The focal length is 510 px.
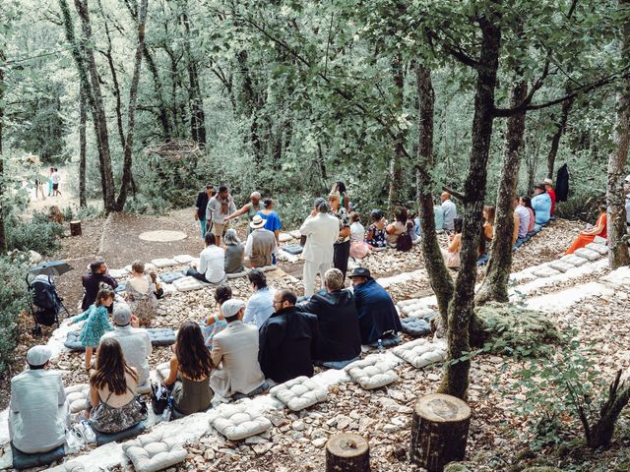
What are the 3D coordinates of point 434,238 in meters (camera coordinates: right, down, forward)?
(1.48, 0.03, 6.32)

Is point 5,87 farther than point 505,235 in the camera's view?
No

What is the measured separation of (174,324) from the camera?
822 centimetres

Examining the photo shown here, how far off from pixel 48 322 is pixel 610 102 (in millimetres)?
14936

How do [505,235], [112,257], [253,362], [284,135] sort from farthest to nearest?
[284,135]
[112,257]
[505,235]
[253,362]

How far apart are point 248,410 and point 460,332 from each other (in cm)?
214

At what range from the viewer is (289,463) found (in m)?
4.40

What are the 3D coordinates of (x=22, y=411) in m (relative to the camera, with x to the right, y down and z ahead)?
(-2.63, 1.58, 4.60)

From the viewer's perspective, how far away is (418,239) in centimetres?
1214

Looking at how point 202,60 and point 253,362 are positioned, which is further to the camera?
point 202,60

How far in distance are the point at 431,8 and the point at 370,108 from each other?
0.84 meters

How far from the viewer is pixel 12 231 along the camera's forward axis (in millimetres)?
13547

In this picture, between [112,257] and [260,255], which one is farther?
[112,257]

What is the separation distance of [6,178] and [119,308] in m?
3.79

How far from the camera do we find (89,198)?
25.3 m

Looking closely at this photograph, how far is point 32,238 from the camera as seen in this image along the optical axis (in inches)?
537

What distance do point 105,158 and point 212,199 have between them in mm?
7429

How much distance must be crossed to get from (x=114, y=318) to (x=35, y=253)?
8.56 meters

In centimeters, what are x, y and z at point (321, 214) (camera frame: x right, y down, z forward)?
(10, -35, 838)

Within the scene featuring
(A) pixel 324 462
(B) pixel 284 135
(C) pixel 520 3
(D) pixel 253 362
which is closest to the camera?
(C) pixel 520 3

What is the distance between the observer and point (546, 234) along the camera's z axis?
13023mm

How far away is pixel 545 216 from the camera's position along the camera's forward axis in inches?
518

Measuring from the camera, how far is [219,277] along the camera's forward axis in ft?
31.0
